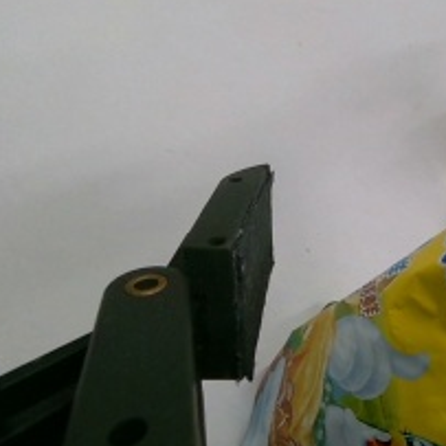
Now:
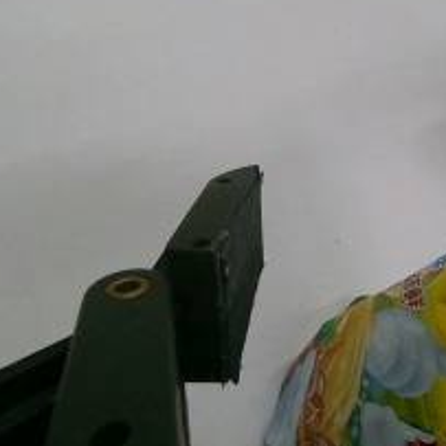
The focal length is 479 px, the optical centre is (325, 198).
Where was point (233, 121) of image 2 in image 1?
[201, 140]
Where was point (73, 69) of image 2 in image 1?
[40, 98]
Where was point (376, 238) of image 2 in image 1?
[347, 244]
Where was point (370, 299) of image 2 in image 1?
[333, 307]
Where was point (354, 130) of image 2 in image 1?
[322, 140]
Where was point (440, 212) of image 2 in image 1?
[409, 214]
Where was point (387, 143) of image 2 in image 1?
[355, 151]
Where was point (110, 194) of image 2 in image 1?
[81, 219]
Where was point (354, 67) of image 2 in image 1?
[320, 77]
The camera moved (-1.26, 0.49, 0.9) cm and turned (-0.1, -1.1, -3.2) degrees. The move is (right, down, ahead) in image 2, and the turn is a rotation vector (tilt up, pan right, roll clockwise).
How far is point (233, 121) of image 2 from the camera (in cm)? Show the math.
Match in image 1: (201, 140)
Lens distortion: small
Without the rotation = (201, 140) rotated by (0.1, 1.1, 3.2) degrees = (214, 133)
Shift in x = 214 − 233 = -19 px
Pixels from centre = 214 − 325 = -111 px
Depth = (focal length × move right − pixels from centre × move ahead) / shift = (479 × (-1.26) − (-111) × 0.9) / (-19) = (-603.54 − (-99.9)) / (-19) = -503.64 / (-19) = 26.5 cm
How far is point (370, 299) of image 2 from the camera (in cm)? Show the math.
Match in image 1: (333, 307)
Lens distortion: small
Without the rotation = (333, 307) rotated by (0.1, 1.1, 3.2) degrees = (336, 307)
Shift in x = 336 − 370 = -34 px
Pixels from centre = 336 − 325 = 11 px
Depth = (focal length × move right − pixels from centre × move ahead) / shift = (479 × (-1.26) − 11 × 0.9) / (-34) = (-603.54 − 9.9) / (-34) = -613.44 / (-34) = 18.0 cm
